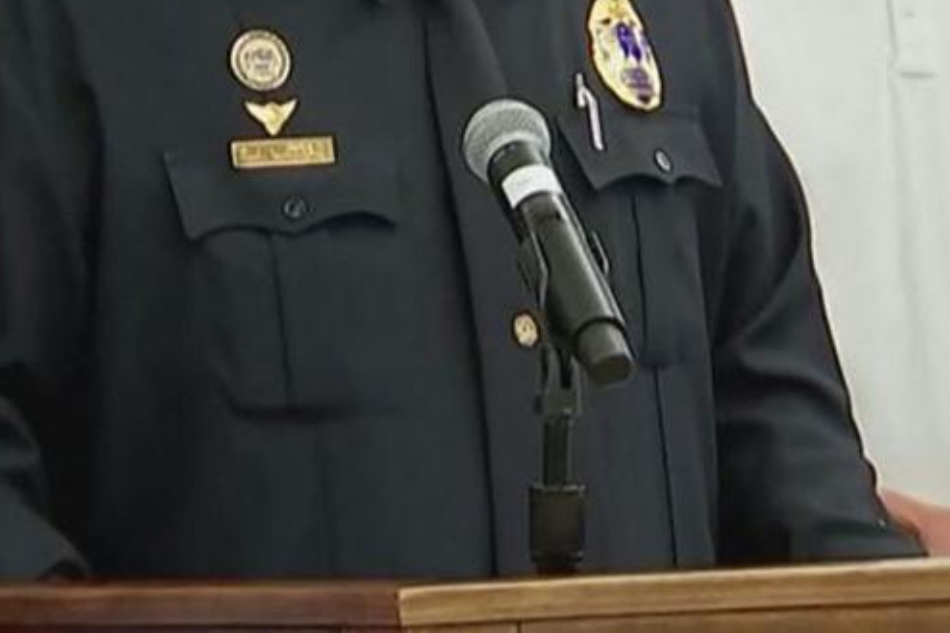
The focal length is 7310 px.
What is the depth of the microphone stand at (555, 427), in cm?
466.0
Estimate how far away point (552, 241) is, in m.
4.613
